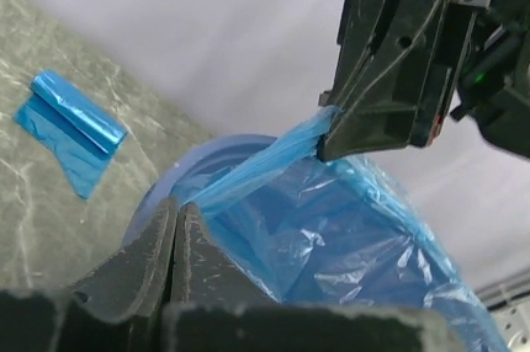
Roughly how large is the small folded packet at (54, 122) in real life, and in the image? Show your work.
Actual size ≈ 11.6 cm
Edges: (26, 99), (107, 166)
Size in the image = sqrt((107 - 26)^2 + (166 - 99)^2) = 105 px
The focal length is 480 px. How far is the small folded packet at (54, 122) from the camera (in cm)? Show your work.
Depth = focal length * actual size / size in the image = 480 * 11.6 / 105 = 53.0 cm
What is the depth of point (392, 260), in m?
0.28
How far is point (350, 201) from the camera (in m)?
0.28
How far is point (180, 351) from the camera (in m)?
0.03
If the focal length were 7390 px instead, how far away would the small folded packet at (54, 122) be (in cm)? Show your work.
Depth = focal length * actual size / size in the image = 7390 * 11.6 / 105 = 816.4 cm
